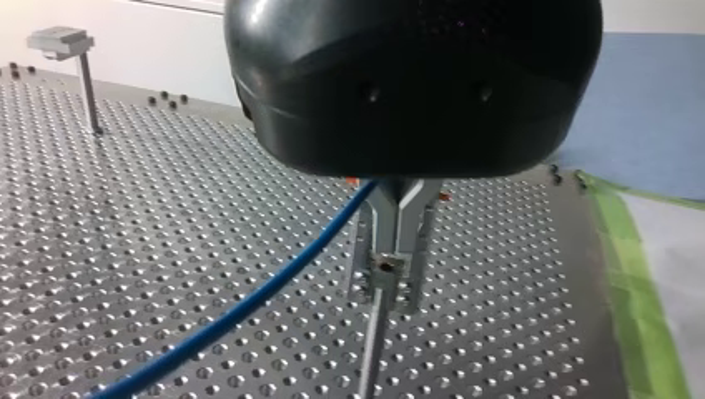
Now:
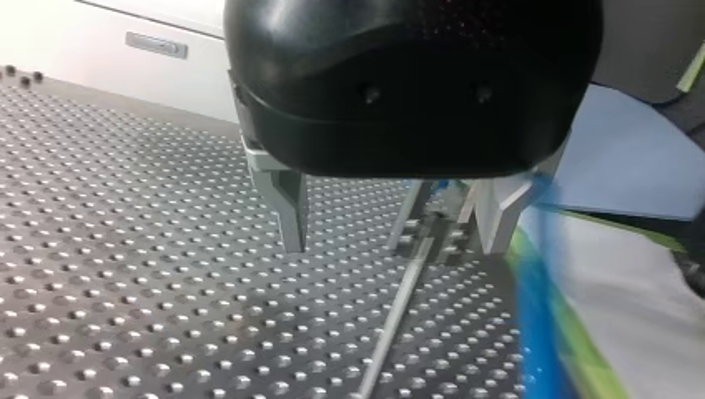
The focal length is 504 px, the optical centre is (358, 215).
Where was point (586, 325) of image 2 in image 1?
[678, 356]
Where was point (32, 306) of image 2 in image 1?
[126, 311]
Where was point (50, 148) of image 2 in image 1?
[178, 169]
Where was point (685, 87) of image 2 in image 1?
out of view
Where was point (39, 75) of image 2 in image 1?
[187, 98]
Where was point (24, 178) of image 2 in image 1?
[150, 198]
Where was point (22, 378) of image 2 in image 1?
[103, 370]
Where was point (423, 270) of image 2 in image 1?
[379, 315]
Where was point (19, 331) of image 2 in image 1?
[111, 331]
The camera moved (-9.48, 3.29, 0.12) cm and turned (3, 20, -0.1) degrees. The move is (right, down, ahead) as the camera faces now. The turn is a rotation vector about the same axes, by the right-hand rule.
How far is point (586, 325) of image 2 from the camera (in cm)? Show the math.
Same point in image 1: (678, 356)
Lens distortion: small
Corrected for the turn = (678, 356) rotated by (-3, -20, 0.1) degrees = (471, 364)
Parallax in x = 471 - 586 = -115 px
Pixels from centre = 471 - 358 = 113 px
Depth = (focal length * move right - pixels from centre * move ahead) / parallax = (504 * (-9.48) - 113 * 0.12) / (-115) = (-4777.92 - 13.56) / (-115) = -4791.48 / (-115) = 41.7 cm
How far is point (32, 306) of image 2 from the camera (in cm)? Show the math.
Same point in image 1: (126, 311)
Lens distortion: small
Corrected for the turn = (126, 311) rotated by (-3, -20, 0.1) degrees = (-147, 369)
Parallax in x = -147 - 32 = -179 px
Pixels from centre = -147 - 358 = -505 px
Depth = (focal length * move right - pixels from centre * move ahead) / parallax = (504 * (-9.48) - (-505) * 0.12) / (-179) = (-4777.92 - (-60.6)) / (-179) = -4717.32 / (-179) = 26.4 cm
